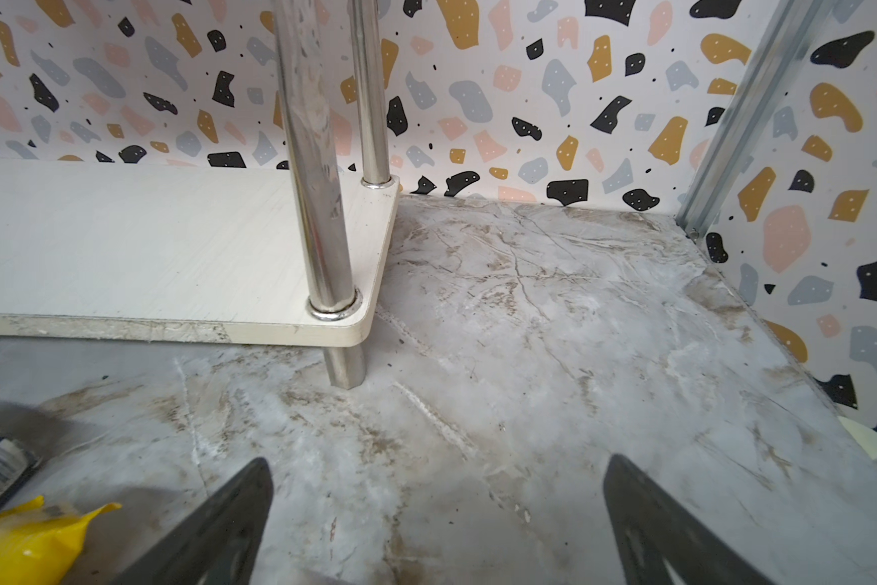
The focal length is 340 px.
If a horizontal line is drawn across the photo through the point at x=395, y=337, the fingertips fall below it.
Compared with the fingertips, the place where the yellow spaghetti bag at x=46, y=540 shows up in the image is lower.
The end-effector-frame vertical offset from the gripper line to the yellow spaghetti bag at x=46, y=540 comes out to 4 cm down.
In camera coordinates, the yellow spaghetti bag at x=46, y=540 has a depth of 12 cm.
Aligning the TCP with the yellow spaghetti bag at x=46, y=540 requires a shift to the left.
